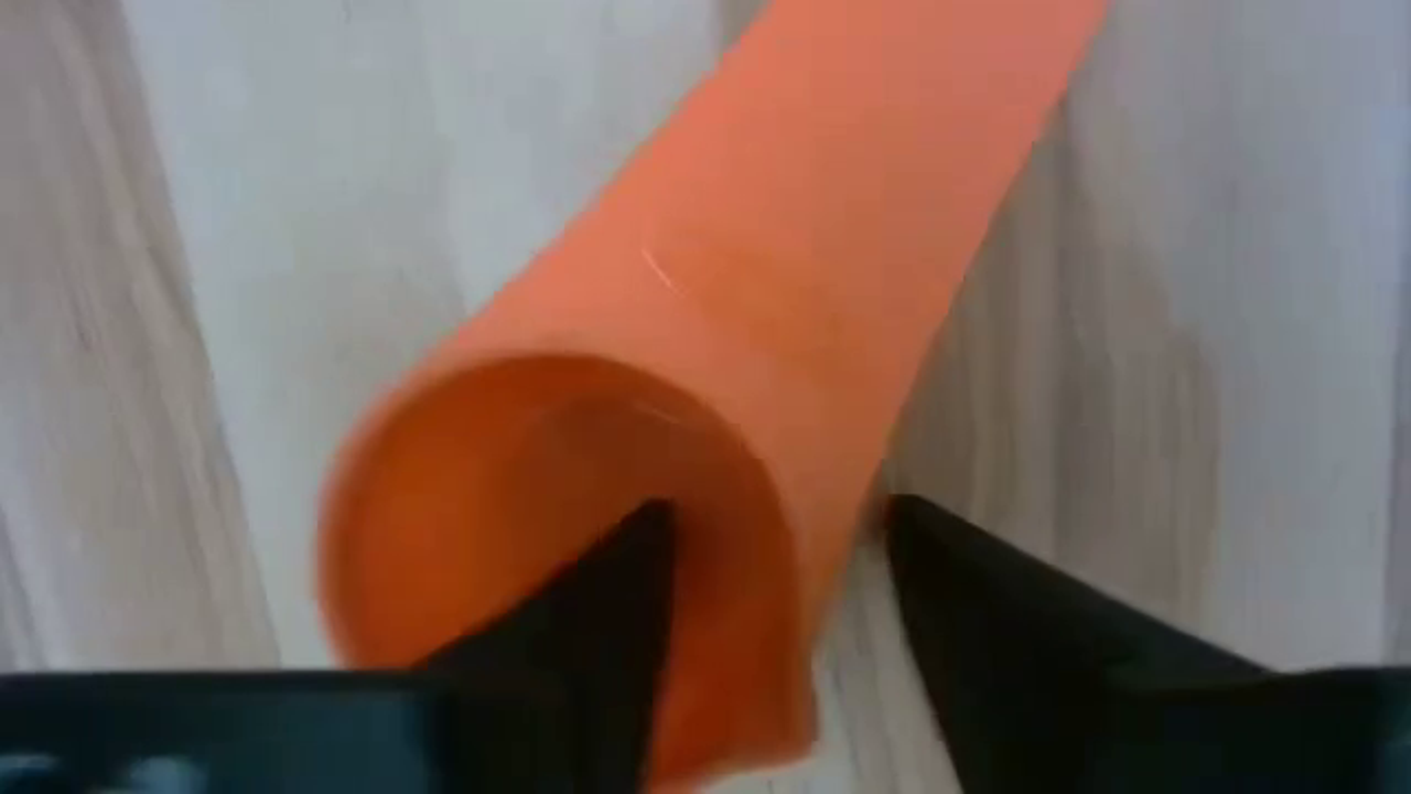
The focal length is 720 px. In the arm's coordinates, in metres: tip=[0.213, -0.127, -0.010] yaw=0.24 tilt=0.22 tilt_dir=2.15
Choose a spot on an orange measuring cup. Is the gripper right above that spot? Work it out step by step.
Orange measuring cup: pixel (662, 398)
Where the gripper would land: (778, 528)
Error right in the image ≈ -0.016 m
Error up in the image ≈ 0.022 m
Image right, in the arm's axes = (cos(yaw), sin(yaw)) = (cos(0.24), sin(0.24)) = (0.971, 0.238)
Image up, in the arm's axes = (-sin(yaw), cos(yaw)) = (-0.238, 0.971)
Move = error right × image right + error up × image up = -0.016 × (0.971, 0.238) + 0.022 × (-0.238, 0.971) = (-0.021, 0.018) m
Target = tip + move = (0.213, -0.127) + (-0.021, 0.018) = (0.192, -0.109) m
Length of the move = √((-0.021)² + 0.018²) = 0.028 m
Lined up (within 0.02 m)? 0.028 ≥ 0.02, so no
